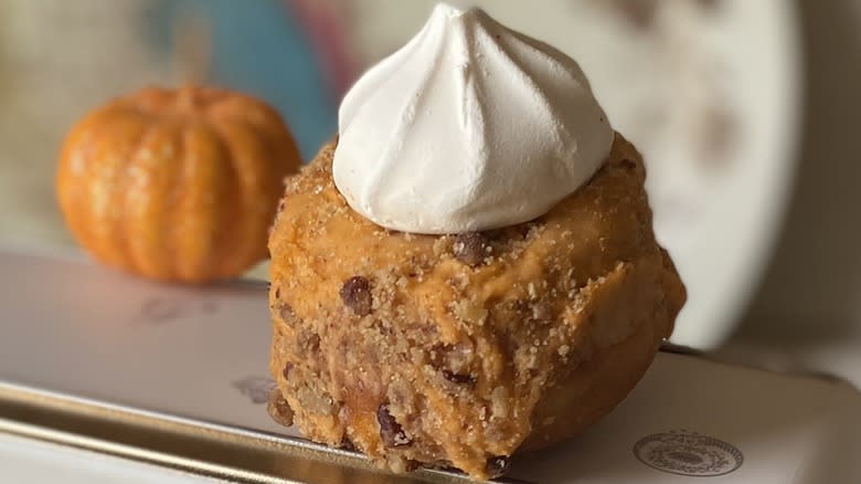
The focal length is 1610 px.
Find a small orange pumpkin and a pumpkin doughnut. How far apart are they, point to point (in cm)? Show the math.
Small orange pumpkin: pixel (176, 181), depth ≈ 39.3 cm
Pumpkin doughnut: pixel (465, 321), depth ≈ 28.6 cm
Difference across the image ≈ 7.4 cm
Depth difference = 39.3 - 28.6 = 10.7 cm
Straight-line distance = √(difference across the image² + depth difference²) = √(7.4² + 10.7²) = 13.0 cm
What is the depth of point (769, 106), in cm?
43.1
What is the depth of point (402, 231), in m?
0.298
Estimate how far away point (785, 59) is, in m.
0.424
